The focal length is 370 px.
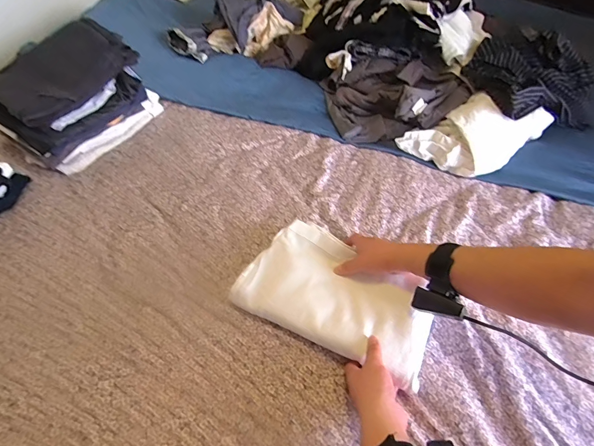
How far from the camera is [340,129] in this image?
0.863 meters

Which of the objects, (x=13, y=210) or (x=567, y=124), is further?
(x=567, y=124)

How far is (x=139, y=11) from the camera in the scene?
1.141 meters

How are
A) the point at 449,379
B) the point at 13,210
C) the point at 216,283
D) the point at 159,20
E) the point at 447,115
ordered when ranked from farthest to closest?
the point at 159,20 > the point at 447,115 > the point at 13,210 > the point at 216,283 > the point at 449,379

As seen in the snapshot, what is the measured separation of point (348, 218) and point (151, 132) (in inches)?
19.81

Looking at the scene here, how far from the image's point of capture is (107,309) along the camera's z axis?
23.26 inches

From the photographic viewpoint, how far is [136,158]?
2.659ft

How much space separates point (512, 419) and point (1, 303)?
2.480 feet

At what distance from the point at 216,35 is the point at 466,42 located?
2.170ft

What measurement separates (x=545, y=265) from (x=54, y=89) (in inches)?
33.47

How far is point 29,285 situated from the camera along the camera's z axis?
2.001 ft

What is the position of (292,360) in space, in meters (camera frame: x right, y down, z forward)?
(-0.005, 0.200, 0.539)

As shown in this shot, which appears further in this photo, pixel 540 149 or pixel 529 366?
pixel 540 149

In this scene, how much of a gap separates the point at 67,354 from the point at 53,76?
51.7 cm

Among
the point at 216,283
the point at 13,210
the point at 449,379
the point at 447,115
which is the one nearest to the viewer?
the point at 449,379

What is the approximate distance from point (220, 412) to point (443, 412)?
0.303 m

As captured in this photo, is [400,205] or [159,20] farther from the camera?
[159,20]

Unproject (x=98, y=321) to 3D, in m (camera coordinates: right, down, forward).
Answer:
(-0.296, 0.149, 0.578)

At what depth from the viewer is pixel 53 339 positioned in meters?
0.559

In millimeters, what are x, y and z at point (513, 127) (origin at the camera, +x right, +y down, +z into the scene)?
(473, -209, 770)

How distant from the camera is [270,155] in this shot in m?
0.832

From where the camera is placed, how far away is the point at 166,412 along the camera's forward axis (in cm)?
49.8

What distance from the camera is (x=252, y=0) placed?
100.8 centimetres
